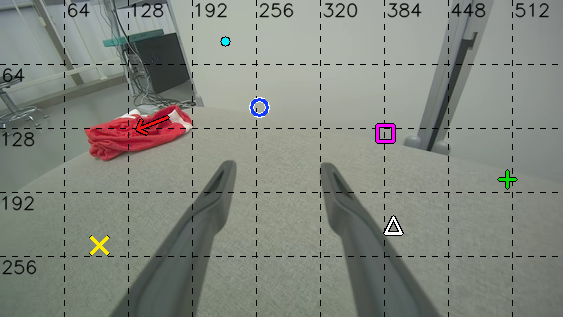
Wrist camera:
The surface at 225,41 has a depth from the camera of 83 centimeters.
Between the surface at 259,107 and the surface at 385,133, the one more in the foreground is the surface at 385,133.
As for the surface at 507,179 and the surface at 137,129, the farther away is the surface at 137,129.
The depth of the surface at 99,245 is 24 centimeters.
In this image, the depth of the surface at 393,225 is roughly 22 centimeters.
